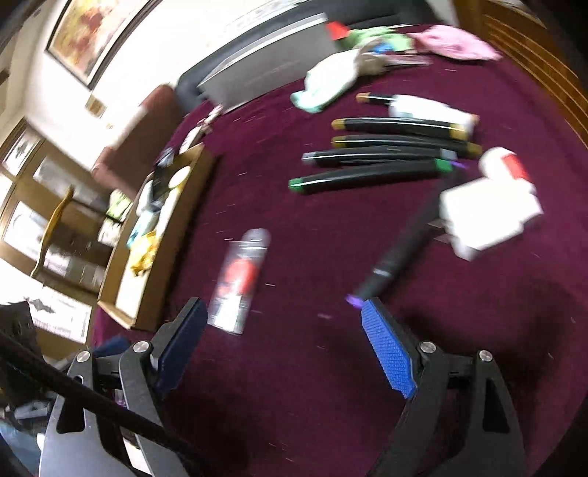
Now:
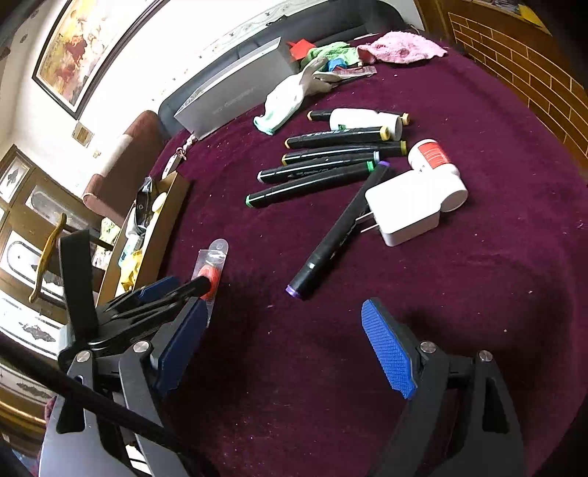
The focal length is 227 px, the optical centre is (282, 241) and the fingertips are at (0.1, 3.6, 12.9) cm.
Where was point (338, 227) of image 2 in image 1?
[410, 231]
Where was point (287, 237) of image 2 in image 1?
[343, 234]
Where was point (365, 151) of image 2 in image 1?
[432, 146]
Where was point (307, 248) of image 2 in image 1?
[370, 250]
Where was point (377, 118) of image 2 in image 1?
[449, 113]
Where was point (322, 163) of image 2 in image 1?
[384, 152]
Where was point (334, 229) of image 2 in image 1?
[406, 233]
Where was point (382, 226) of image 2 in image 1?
[461, 237]
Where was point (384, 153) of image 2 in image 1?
[457, 153]
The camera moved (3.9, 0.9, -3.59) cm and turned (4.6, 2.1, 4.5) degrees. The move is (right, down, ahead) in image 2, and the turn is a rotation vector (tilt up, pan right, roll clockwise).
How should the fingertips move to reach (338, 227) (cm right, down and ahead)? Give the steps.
Same point in image 1: (410, 231)
Lens distortion: too large to triangulate
Depth by eye ≈ 17.8 cm
Right of the camera = (x - centre x) · depth / focal length = (338 - 282) · 17.8 / 227 = 4.4 cm
Down from the camera = (y - centre y) · depth / focal length = (227 - 241) · 17.8 / 227 = -1.1 cm
From the fingertips = (right, down, depth) - fingertips = (4.4, -1.1, 17.8) - (0.1, 3.6, 12.9) = (4.3, -4.7, 4.9) cm
Is that point where the fingertips would close? no
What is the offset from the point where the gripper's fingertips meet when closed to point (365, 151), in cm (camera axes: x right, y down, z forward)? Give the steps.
Same point in image 1: (432, 146)
Lens distortion: too large to triangulate
Depth by eye ≈ 20.1 cm
Right of the camera ≈ 8.2 cm
Down from the camera ≈ -8.9 cm
From the fingertips = (right, down, depth) - fingertips = (8.2, -8.9, 20.1) - (0.1, 3.6, 12.9) = (8.1, -12.5, 7.2) cm
Is that point where the fingertips would close? no
